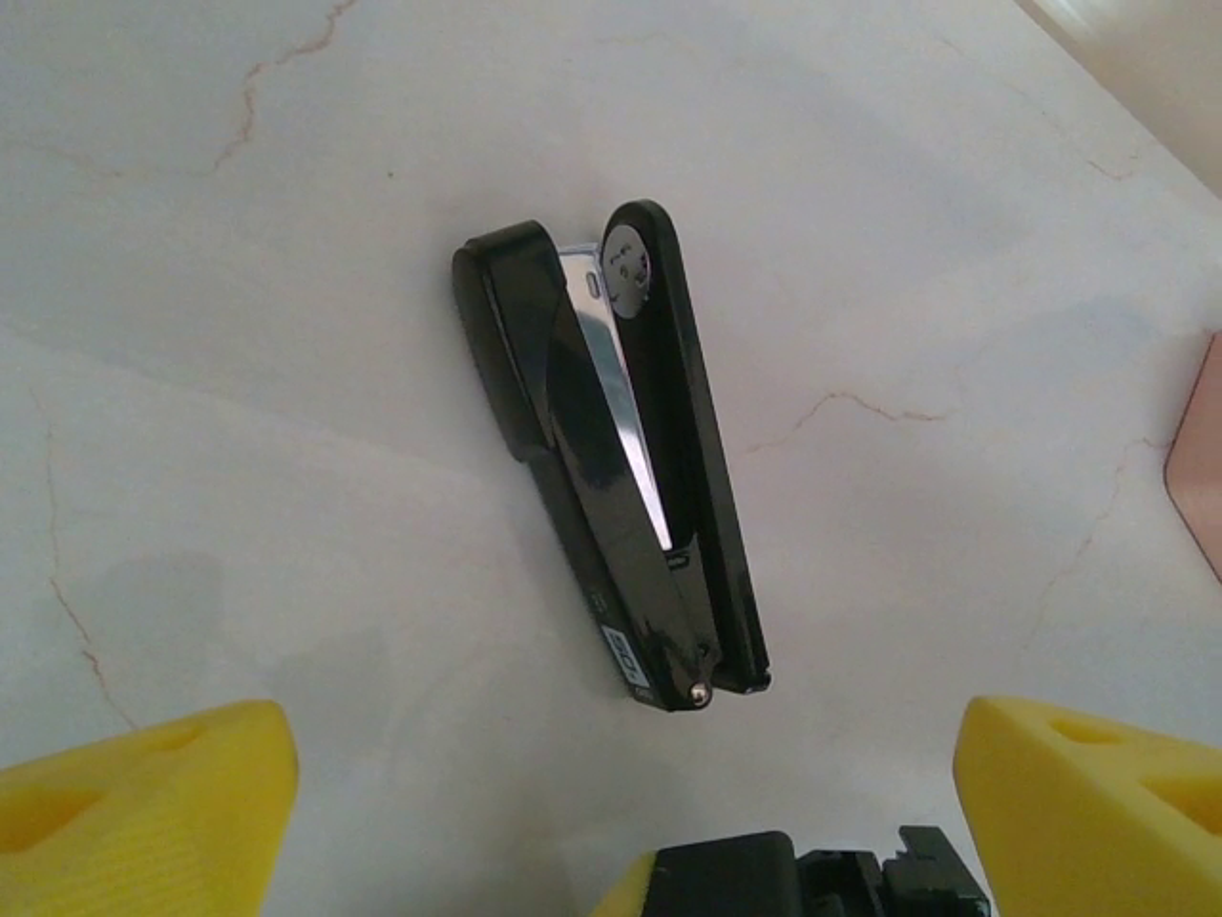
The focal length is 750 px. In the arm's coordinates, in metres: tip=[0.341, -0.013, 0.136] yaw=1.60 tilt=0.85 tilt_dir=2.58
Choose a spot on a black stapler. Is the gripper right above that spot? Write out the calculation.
Black stapler: at (583, 339)
Where the gripper would land: (375, 685)
Offset right in the picture ≈ 0.044 m
Offset up in the picture ≈ 0.093 m
Picture right, in the arm's axes = (cos(yaw), sin(yaw)) = (cos(1.60), sin(1.60)) = (-0.029, 1.000)
Picture up, in the arm's axes = (-sin(yaw), cos(yaw)) = (-1.000, -0.029)
Move = offset right × picture right + offset up × picture up = 0.044 × (-0.029, 1.000) + 0.093 × (-1.000, -0.029) = (-0.094, 0.041) m
Target = tip + move = (0.341, -0.013) + (-0.094, 0.041) = (0.247, 0.028) m
Distance to move = √((-0.094)² + 0.041²) = 0.103 m
Lined up (within 0.02 m)? 0.103 ≥ 0.02, so no
